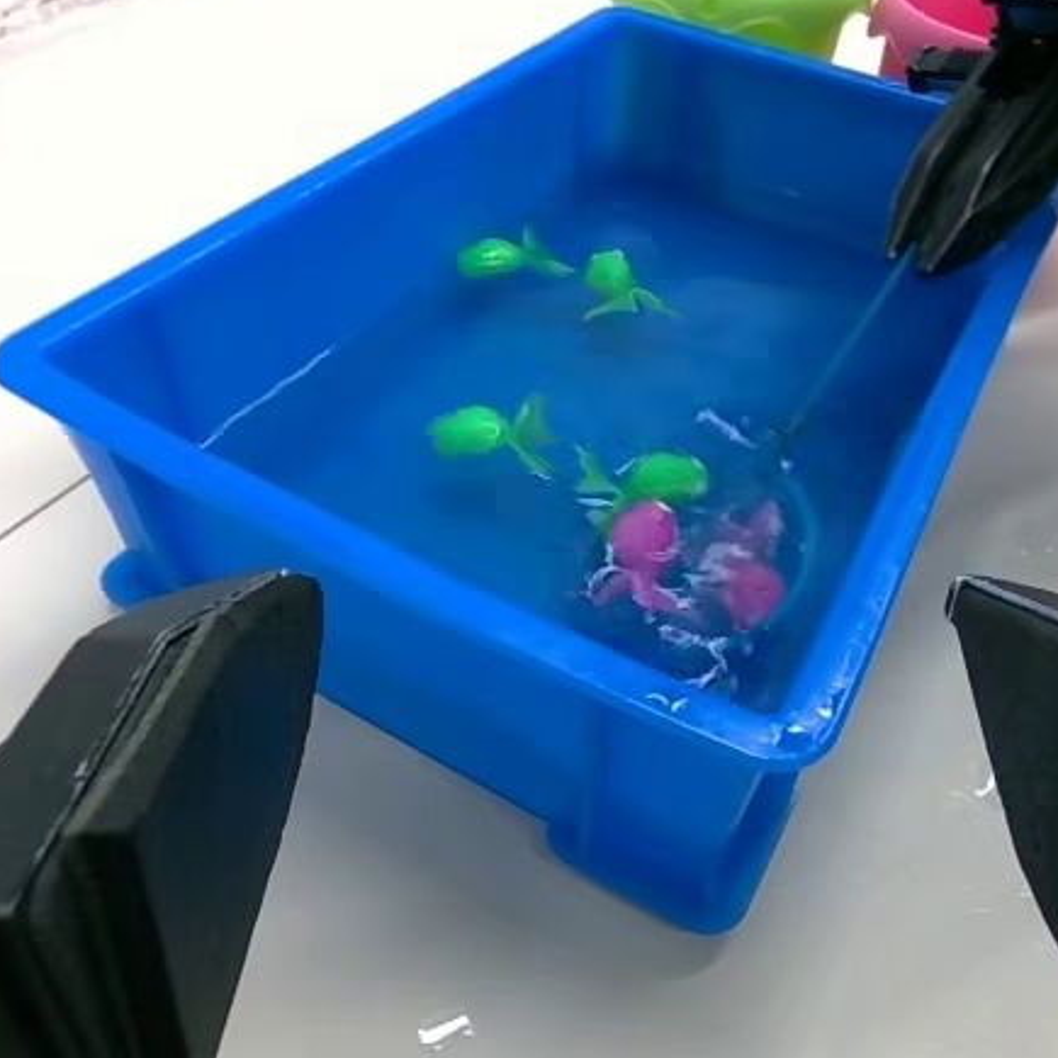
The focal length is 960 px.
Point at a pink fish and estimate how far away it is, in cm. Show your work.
Position in the image: (643, 541)
Opposite edges: (638, 504), (638, 604)
Apparent size = 604 - 504 = 100 px
Real size ≈ 2.9 cm
Distance = focal length · real size / apparent size = 960 · 2.9 / 100 = 27.8 cm
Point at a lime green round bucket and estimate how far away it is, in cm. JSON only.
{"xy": [777, 6], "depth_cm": 39.3}
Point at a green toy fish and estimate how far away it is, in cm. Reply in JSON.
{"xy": [492, 259], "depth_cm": 34.4}
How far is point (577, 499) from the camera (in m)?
0.285
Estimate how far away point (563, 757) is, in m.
0.203
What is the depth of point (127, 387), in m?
0.243
